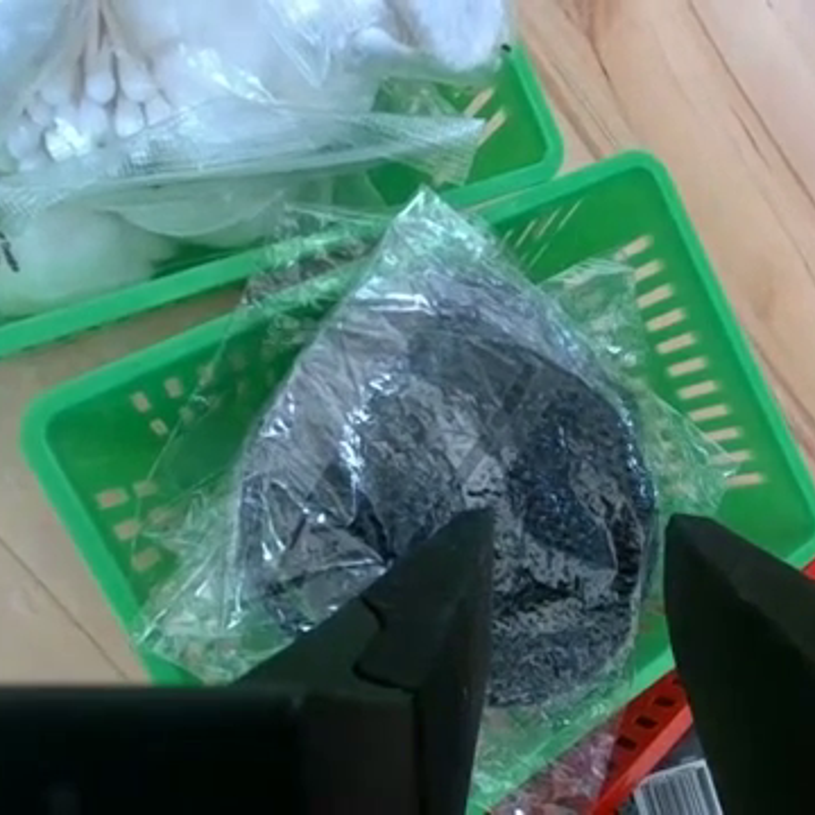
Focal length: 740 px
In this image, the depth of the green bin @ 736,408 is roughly 19.3 cm.
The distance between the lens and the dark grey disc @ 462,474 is 14.2 cm.
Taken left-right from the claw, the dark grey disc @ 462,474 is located 2.0 cm to the left.
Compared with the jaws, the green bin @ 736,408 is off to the right.
